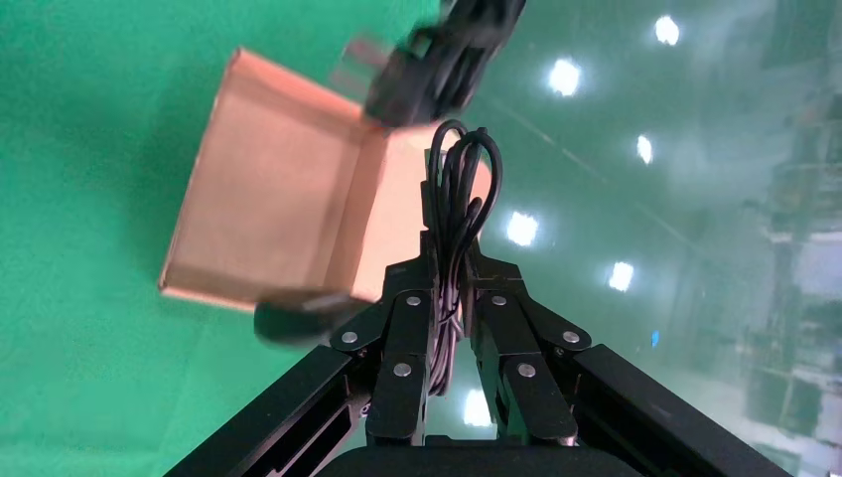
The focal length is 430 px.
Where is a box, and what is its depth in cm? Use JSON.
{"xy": [299, 216], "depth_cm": 46.5}
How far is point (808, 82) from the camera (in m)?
1.39
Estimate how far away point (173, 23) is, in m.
0.40
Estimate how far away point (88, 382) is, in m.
0.38
